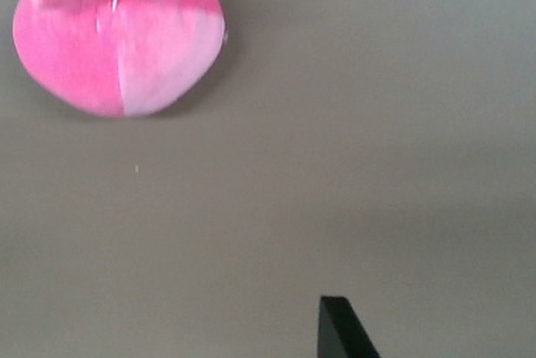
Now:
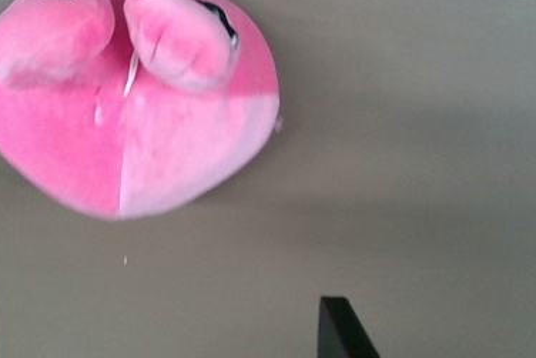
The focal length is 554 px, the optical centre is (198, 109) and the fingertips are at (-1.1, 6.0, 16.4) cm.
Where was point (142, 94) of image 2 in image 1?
[124, 9]
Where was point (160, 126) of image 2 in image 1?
[138, 28]
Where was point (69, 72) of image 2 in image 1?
out of view
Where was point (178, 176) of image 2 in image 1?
[156, 66]
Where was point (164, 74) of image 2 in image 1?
out of view
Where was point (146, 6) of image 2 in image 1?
out of view
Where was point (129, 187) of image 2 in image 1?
[124, 73]
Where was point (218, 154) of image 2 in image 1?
[181, 51]
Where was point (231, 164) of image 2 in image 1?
[195, 64]
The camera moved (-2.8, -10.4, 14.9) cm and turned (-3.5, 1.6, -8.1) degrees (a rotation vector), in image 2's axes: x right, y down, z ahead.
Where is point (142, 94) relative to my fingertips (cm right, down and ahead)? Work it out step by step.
Same point in image 1: (124, 9)
Lens distortion: small
Without the rotation = (124, 9) rotated by (3.5, -1.6, 8.1) degrees = (125, -37)
Shift in y = -37 - 94 = -131 px
Pixels from centre = -37 - 109 = -146 px
Depth = (focal length * move down - pixels from centre * move ahead) / shift = (554 * (-10.4) - (-146) * 14.9) / (-131) = (-5761.6 - (-2175.4)) / (-131) = -3586.2 / (-131) = 27.4 cm
Right of the camera = (x - centre x) * depth / focal length = (142 - 198) * 27.4 / 554 = -2.8 cm
Down from the camera = (y - centre y) * depth / focal length = (94 - 109) * 27.4 / 554 = -0.7 cm
Offset = (right, down, depth) - fingertips = (-2.8, -0.7, 27.4) - (-1.1, 6.0, 16.4) = (-1.7, -6.7, 11.0) cm
Between the fingers? no
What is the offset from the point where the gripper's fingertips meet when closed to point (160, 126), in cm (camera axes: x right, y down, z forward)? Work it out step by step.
Same point in image 1: (138, 28)
Lens distortion: small
Without the rotation = (138, 28) rotated by (3.5, -1.6, 8.1) degrees = (136, -16)
Shift in y = -16 - 126 = -142 px
Pixels from centre = -16 - 109 = -125 px
Depth = (focal length * move down - pixels from centre * move ahead) / shift = (554 * (-10.4) - (-125) * 14.9) / (-142) = (-5761.6 - (-1862.5)) / (-142) = -3899.1 / (-142) = 27.5 cm
Right of the camera = (x - centre x) * depth / focal length = (160 - 198) * 27.5 / 554 = -1.9 cm
Down from the camera = (y - centre y) * depth / focal length = (126 - 109) * 27.5 / 554 = 0.8 cm
Offset = (right, down, depth) - fingertips = (-1.9, 0.8, 27.5) - (-1.1, 6.0, 16.4) = (-0.8, -5.2, 11.1) cm
Between the fingers? no
